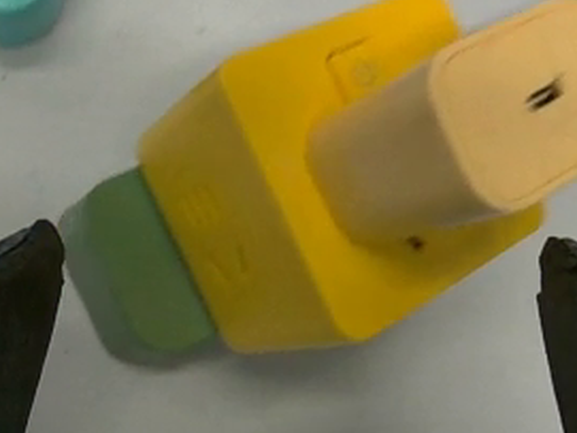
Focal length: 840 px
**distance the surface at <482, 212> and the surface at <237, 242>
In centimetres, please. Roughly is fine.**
about 6 centimetres

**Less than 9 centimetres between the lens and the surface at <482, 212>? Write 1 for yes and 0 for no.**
0

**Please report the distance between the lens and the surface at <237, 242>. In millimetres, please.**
about 172 millimetres

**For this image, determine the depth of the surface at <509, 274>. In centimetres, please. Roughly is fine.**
about 28 centimetres

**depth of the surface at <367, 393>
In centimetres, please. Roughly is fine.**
about 25 centimetres

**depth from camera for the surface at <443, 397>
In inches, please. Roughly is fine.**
about 10 inches

